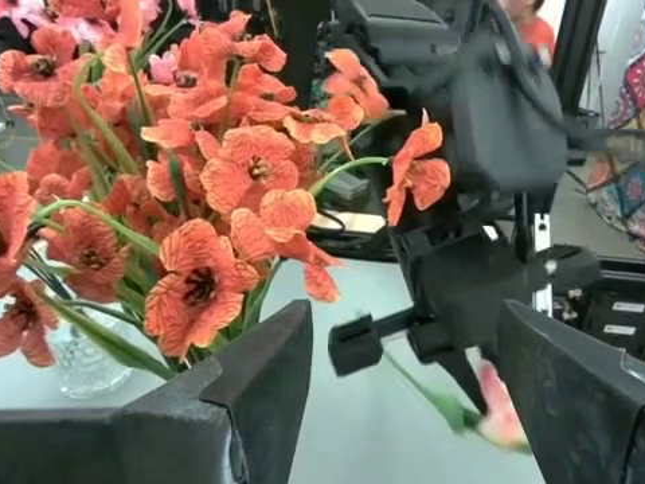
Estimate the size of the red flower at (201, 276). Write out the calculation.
Actual span ≈ 3.1 cm
Edge pixels: (148, 332), (230, 246)
Span in the image = sqrt((230 - 148)^2 + (332 - 246)^2) = 119 px
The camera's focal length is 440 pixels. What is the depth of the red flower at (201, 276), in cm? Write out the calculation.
Depth = focal length * actual span / span in the image = 440 * 3.1 / 119 = 11.5 cm
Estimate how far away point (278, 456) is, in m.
0.079
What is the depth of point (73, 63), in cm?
16.4
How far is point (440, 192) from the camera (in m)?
0.146
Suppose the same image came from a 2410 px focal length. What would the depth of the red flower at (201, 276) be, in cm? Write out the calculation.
Depth = focal length * actual span / span in the image = 2410 * 3.1 / 119 = 62.8 cm
